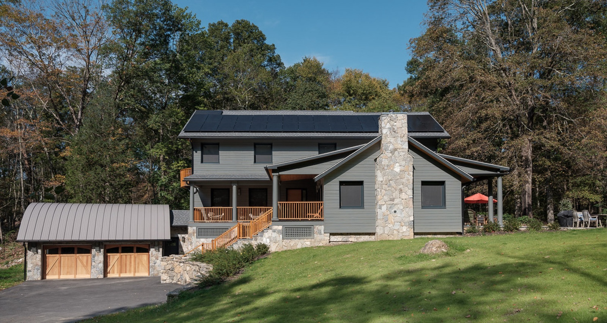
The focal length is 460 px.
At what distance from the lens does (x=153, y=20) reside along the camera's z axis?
3894 centimetres

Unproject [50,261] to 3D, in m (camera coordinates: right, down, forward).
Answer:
(-14.25, 5.61, 25.64)

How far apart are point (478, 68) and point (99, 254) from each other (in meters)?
27.0

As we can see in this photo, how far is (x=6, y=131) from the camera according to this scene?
114 ft

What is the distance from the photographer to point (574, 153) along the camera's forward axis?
1135 inches

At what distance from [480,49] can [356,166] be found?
1894 cm

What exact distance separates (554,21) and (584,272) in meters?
25.8

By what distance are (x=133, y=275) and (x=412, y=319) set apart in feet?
70.7

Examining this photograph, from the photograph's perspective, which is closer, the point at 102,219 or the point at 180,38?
the point at 102,219

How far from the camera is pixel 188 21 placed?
40969 millimetres

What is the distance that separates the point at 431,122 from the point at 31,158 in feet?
113

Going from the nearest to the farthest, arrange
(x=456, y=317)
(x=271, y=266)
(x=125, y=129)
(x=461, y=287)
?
(x=456, y=317) < (x=461, y=287) < (x=271, y=266) < (x=125, y=129)

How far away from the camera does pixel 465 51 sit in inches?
1369

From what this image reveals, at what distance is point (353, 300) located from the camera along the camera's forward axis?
1052cm

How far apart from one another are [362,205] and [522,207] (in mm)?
18312

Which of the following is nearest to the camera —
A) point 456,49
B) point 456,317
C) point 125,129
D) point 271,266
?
point 456,317

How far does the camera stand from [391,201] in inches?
850

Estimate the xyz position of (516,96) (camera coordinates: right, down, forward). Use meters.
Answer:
(14.58, -4.46, 31.20)

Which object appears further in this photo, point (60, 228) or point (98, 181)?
point (98, 181)

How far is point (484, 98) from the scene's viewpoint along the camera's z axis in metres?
31.5

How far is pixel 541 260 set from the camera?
11.7 m

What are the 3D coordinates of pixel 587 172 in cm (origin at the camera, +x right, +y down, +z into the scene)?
(1927, 76, 3084)

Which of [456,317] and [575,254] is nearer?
[456,317]
